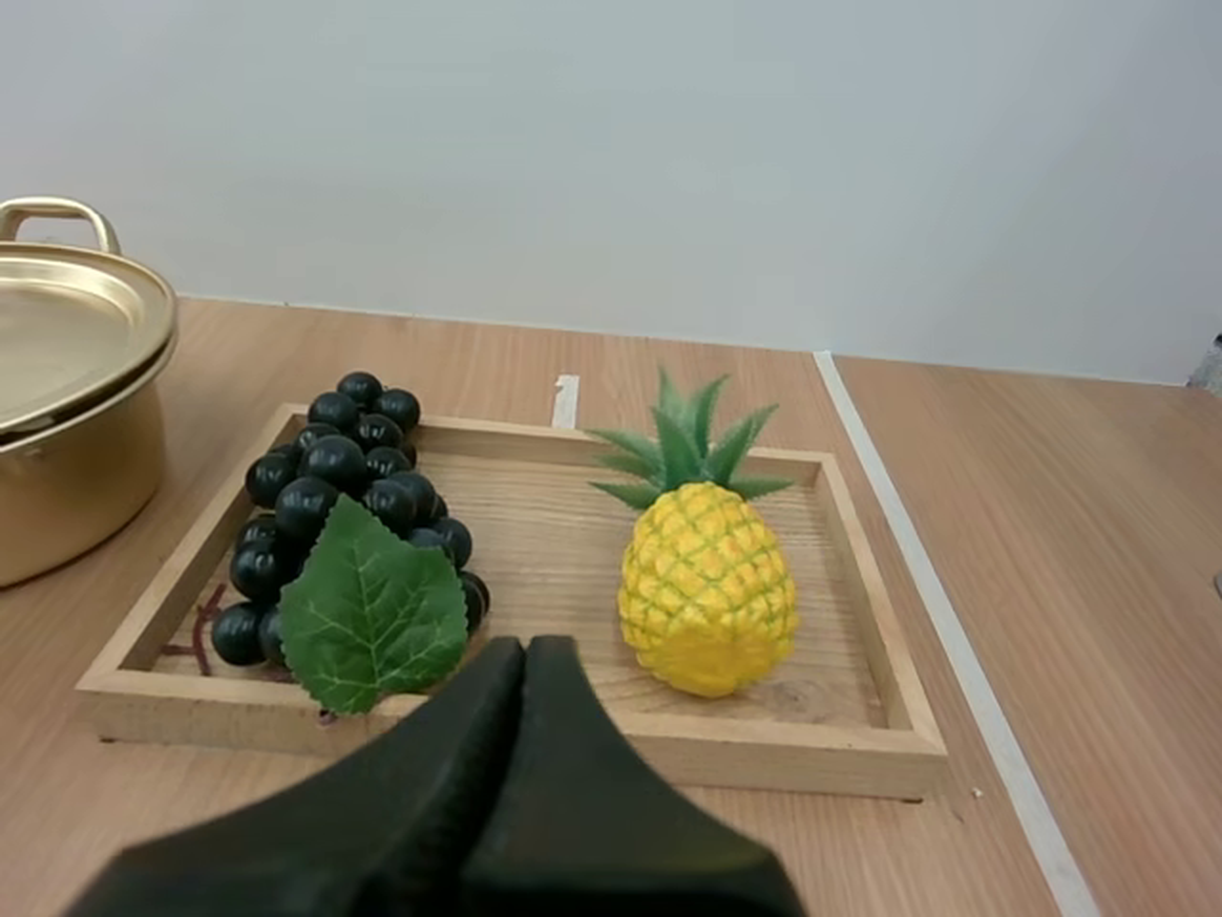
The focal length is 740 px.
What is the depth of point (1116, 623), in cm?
31.1
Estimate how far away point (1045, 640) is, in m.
0.299
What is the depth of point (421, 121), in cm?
40.9
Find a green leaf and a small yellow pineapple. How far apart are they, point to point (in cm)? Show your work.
Green leaf: pixel (371, 606), depth: about 21.7 cm
Small yellow pineapple: pixel (703, 579), depth: about 21.9 cm
Offset across the image: about 9.8 cm
Depth offset = 21.9 - 21.7 = 0.2 cm
Distance = sqrt(offset across the image^2 + depth offset^2) = sqrt(9.8^2 + 0.2^2) = 9.8 cm
